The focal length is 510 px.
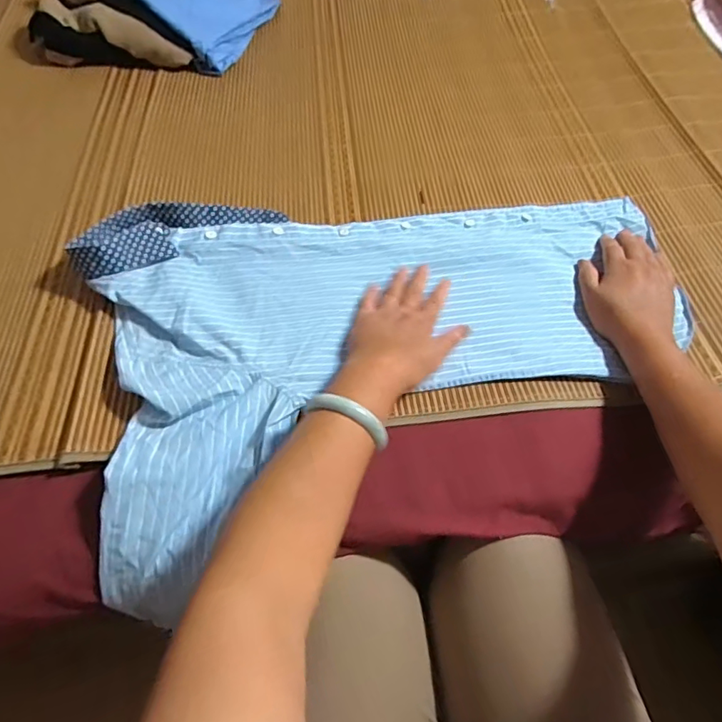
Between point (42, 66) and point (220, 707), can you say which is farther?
point (42, 66)

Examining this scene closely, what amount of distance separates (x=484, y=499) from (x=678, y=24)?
949 mm

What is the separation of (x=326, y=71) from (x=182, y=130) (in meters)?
0.254

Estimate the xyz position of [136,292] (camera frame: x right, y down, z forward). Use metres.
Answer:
(-0.236, -0.074, 0.551)

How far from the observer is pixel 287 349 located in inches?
20.87

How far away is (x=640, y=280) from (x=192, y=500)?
0.503 m

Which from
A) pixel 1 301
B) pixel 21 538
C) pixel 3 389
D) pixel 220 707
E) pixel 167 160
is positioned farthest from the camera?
pixel 167 160

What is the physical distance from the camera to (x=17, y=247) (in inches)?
24.23

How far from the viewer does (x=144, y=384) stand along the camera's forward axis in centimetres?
49.5

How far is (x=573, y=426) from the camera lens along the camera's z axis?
47.9 cm

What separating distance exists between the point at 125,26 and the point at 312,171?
0.383 m

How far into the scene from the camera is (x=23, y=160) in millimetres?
681

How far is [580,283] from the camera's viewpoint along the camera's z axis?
1.907 feet

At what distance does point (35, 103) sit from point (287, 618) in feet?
2.626

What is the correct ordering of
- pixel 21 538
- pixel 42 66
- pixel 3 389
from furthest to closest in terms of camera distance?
pixel 42 66
pixel 3 389
pixel 21 538

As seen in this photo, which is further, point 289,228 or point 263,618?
point 289,228

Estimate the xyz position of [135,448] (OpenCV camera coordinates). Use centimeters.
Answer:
(-19.7, 7.5, 46.6)

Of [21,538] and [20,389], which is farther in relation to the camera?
[20,389]

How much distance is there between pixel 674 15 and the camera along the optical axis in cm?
86.2

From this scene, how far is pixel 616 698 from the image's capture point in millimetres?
418

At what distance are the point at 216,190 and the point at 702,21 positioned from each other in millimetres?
922

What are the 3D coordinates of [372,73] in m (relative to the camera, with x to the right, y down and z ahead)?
(0.020, -0.471, 0.806)

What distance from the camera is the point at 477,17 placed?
0.893 meters
